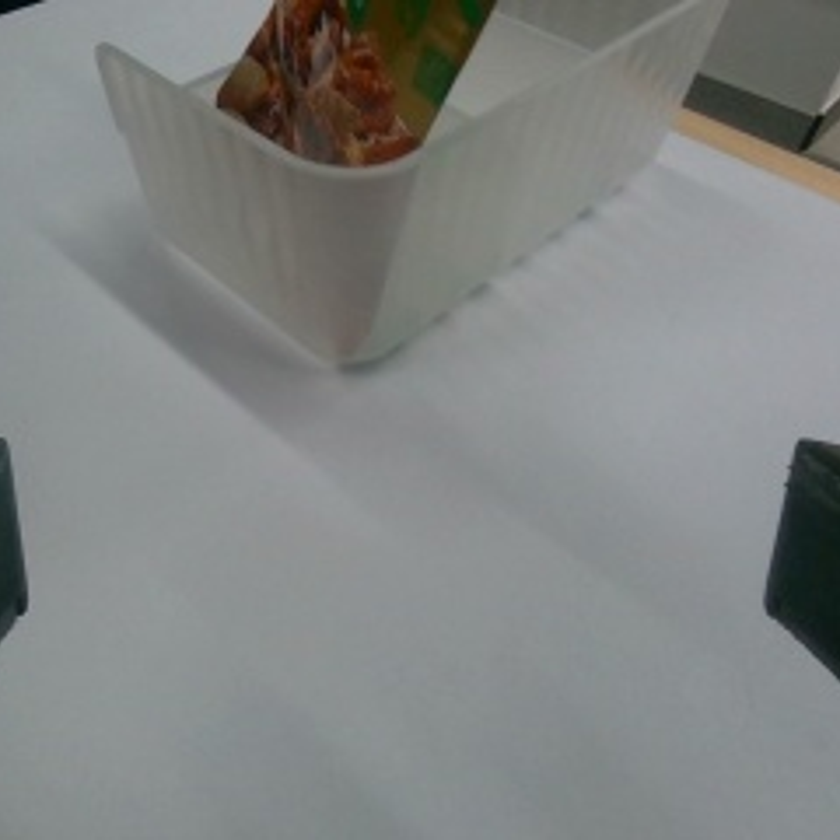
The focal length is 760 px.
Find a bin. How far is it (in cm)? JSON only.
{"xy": [376, 229], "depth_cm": 21.8}
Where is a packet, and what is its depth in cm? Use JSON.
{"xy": [348, 71], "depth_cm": 24.0}
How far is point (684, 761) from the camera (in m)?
0.19
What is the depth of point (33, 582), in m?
0.23
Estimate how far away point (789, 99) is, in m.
1.47
